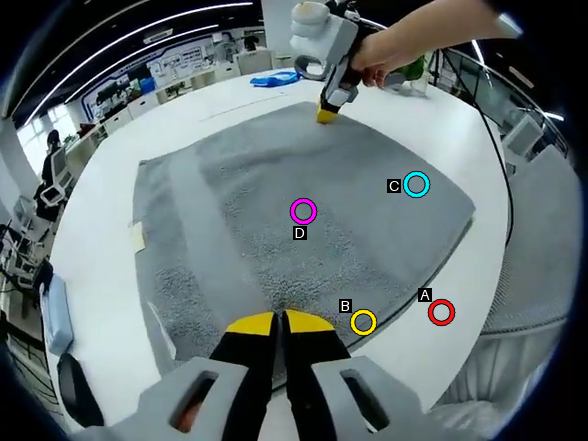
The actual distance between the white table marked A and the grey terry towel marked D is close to 15 centimeters.
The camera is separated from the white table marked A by 11 centimeters.
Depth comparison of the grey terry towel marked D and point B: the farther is the grey terry towel marked D.
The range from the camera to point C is 20 centimeters.
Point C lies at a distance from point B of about 18 centimeters.
